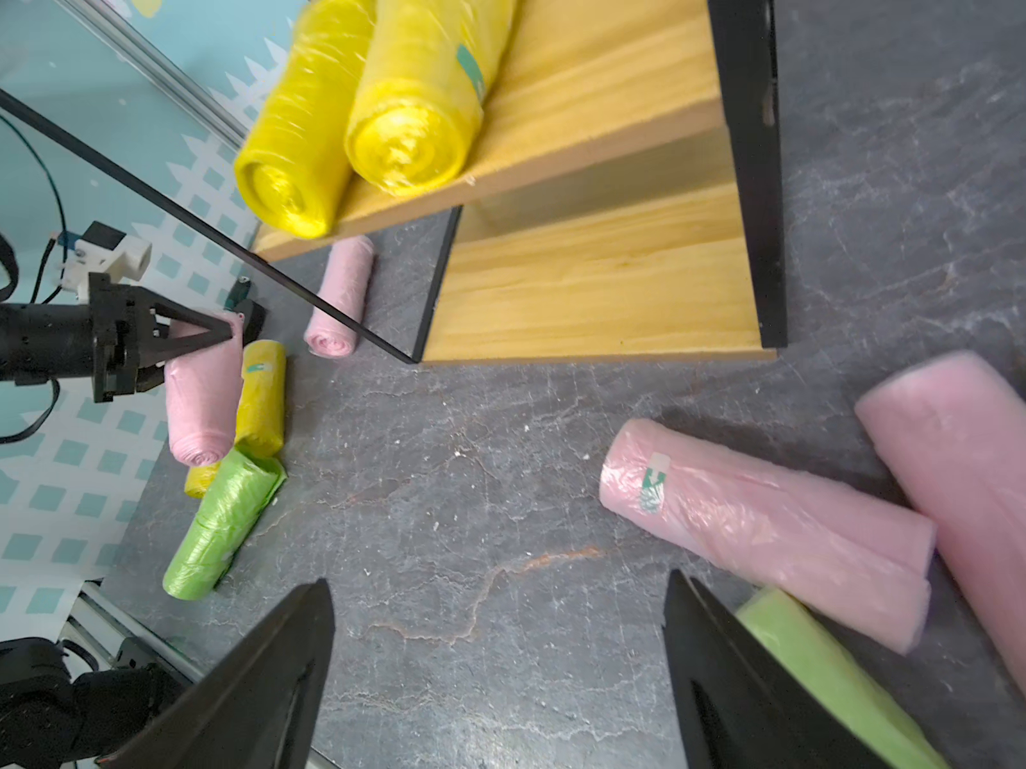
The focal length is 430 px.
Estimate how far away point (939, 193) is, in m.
0.24
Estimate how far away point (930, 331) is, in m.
0.22
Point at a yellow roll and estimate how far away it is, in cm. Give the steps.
Position in the image: (438, 41)
Edge pixels: (363, 75), (482, 104)
Size in the image = √((482 − 363)² + (104 − 75)²) = 122 px
Actual size ≈ 4.8 cm
Distance from the camera = focal length × actual size ÷ size in the image = 430 × 4.8 ÷ 122 = 16.9 cm
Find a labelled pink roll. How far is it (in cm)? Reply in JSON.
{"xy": [973, 414], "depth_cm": 16.5}
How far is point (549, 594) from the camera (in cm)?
27.4
